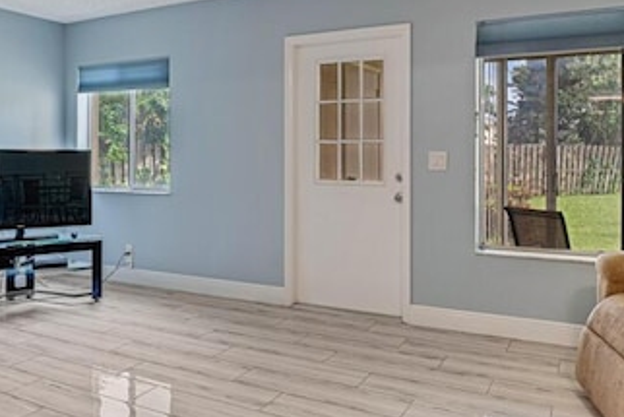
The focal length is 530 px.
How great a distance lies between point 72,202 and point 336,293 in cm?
221

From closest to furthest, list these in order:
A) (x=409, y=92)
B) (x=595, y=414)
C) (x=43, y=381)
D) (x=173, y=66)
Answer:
(x=595, y=414), (x=43, y=381), (x=409, y=92), (x=173, y=66)

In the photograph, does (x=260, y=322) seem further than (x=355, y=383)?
Yes

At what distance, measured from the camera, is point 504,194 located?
3405 mm

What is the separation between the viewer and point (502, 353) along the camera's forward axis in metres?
3.06

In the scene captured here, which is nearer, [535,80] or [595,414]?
[595,414]

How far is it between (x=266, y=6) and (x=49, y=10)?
6.77 ft

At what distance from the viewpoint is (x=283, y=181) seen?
404 centimetres

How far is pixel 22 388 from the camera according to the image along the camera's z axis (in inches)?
111

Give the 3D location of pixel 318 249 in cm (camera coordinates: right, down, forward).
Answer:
(7, 28, 404)

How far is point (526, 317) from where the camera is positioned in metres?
3.25

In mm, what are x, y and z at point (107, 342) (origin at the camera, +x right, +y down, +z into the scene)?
(-1217, 779, 3438)

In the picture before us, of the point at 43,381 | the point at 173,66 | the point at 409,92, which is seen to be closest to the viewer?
the point at 43,381

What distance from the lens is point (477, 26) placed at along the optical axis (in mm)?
3208

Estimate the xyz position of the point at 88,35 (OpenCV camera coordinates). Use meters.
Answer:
(-2.09, -1.65, 4.98)

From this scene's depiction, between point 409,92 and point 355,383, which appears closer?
point 355,383

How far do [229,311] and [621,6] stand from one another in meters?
3.26

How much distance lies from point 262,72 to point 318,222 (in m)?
1.23

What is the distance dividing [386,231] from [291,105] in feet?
3.89

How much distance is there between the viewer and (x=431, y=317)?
140 inches

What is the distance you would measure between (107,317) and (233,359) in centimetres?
130

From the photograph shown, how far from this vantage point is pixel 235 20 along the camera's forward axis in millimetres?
4123

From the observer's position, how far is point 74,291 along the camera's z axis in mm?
4654
